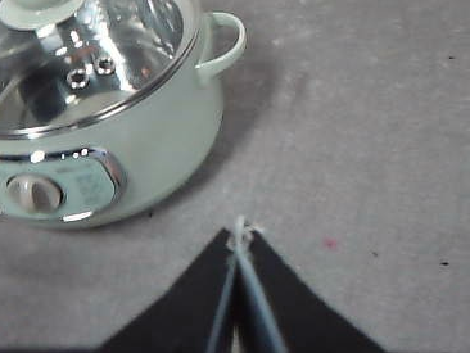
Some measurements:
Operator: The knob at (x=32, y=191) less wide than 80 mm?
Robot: Yes.
